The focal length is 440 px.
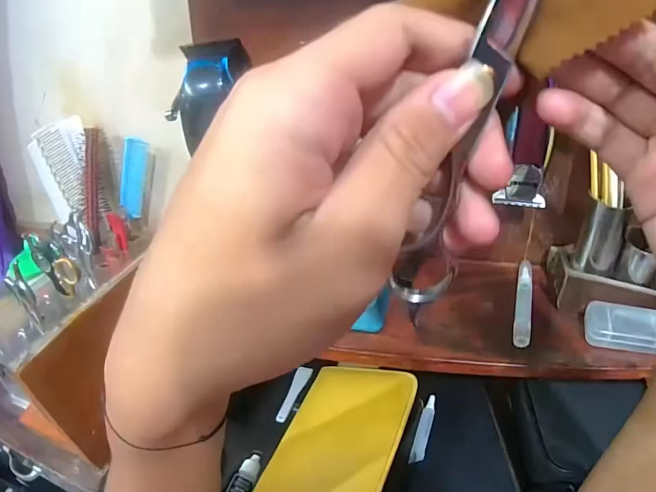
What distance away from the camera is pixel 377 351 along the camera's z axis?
11.86 inches

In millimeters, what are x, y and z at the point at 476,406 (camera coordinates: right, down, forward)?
(127, 140, 346)

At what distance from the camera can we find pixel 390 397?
33.6cm

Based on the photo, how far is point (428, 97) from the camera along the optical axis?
10.5 centimetres

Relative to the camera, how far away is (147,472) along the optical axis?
0.479 feet

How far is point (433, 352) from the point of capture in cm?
29.3

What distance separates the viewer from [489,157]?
116 mm

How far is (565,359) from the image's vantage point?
26.8 centimetres

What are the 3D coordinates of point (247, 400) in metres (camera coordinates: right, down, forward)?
(-0.078, 0.145, 0.393)

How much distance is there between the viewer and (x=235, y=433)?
1.189 ft

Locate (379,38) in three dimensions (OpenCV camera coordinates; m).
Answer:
(0.012, -0.051, 0.098)

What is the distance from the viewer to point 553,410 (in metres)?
0.309
